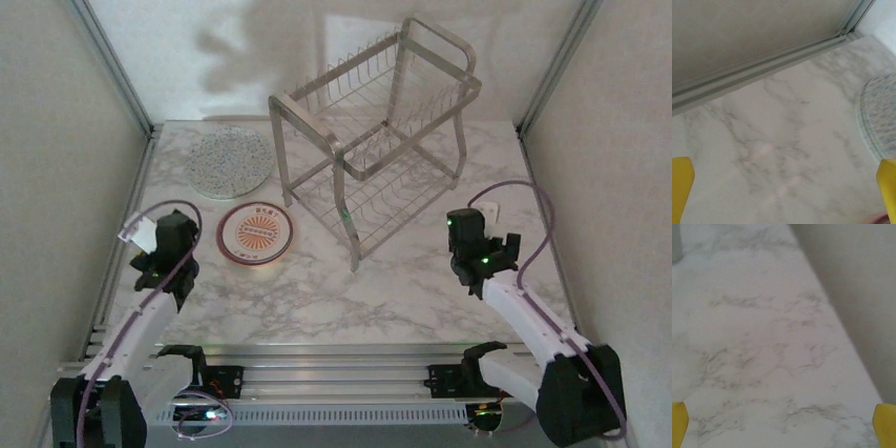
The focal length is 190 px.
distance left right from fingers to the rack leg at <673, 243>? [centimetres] Measured sideways from the fingers, the position of the rack leg at <673, 243> is 12.9cm left.
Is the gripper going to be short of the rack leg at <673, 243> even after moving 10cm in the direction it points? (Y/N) Y
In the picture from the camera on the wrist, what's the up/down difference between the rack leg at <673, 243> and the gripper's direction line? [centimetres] From the hand camera's perspective, the rack leg at <673, 243> is offset from the gripper centerline by 8.4cm up.
